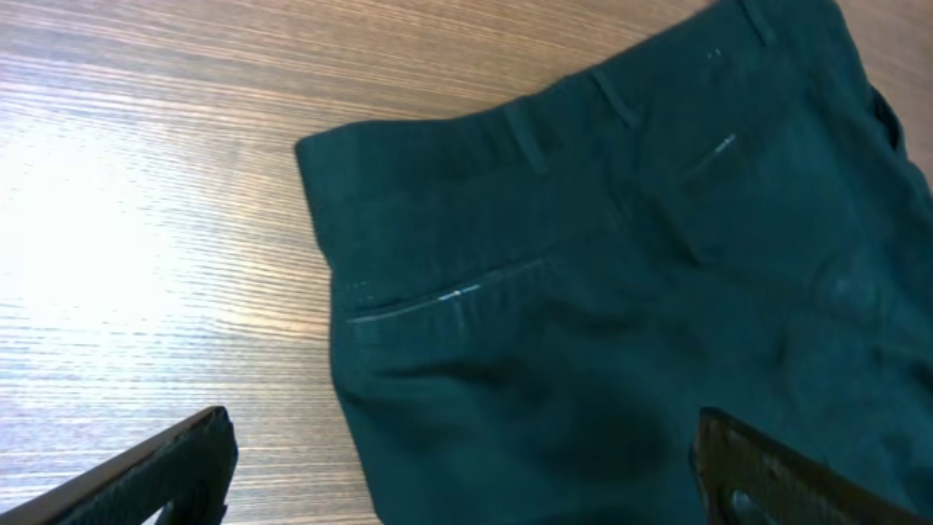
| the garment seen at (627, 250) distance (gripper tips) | 25 centimeters |
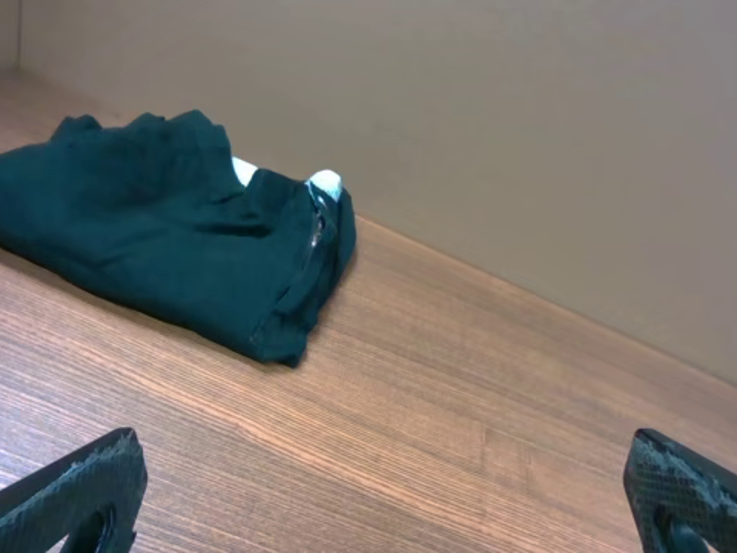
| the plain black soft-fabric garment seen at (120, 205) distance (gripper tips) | 36 centimeters |
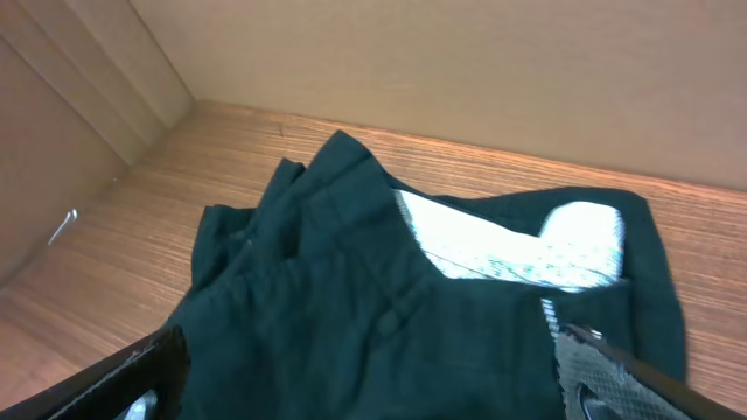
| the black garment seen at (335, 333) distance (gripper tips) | 13 centimeters |
